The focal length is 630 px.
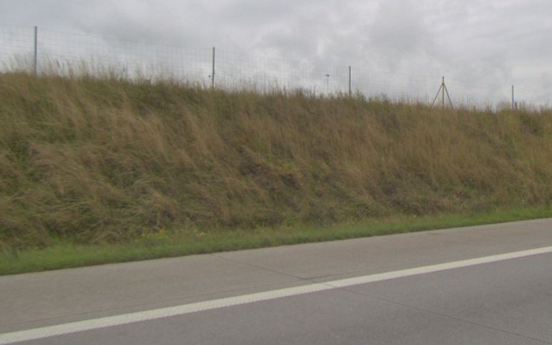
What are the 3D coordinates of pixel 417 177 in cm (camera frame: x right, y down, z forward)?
(440, 14, 1908)

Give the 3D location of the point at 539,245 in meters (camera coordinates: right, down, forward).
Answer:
(4.32, 1.15, 9.96)

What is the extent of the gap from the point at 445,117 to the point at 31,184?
1588 cm

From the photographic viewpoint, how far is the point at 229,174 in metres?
15.6

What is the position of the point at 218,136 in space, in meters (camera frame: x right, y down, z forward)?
(-1.45, -0.91, 16.35)

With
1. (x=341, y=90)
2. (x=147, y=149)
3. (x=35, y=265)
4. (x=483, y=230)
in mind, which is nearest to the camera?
(x=35, y=265)

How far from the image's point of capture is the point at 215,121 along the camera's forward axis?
1724 cm

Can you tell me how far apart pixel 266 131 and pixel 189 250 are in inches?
333

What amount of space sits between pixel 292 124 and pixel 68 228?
822cm

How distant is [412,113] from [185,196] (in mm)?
11493

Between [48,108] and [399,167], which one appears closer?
[48,108]

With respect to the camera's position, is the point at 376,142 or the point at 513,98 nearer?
the point at 376,142

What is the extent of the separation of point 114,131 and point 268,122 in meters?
4.69

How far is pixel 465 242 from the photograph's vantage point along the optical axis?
10.5 meters

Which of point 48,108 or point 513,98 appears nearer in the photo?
point 48,108

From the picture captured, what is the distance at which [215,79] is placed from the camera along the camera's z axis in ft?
63.1

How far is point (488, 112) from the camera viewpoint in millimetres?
25970

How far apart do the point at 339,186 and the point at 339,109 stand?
4.32 meters

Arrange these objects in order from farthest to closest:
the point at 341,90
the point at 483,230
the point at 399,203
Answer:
the point at 341,90
the point at 399,203
the point at 483,230

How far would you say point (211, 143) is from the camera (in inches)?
642

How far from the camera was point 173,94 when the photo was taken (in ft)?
57.8

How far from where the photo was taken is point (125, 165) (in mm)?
14502

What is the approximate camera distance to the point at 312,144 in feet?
59.7
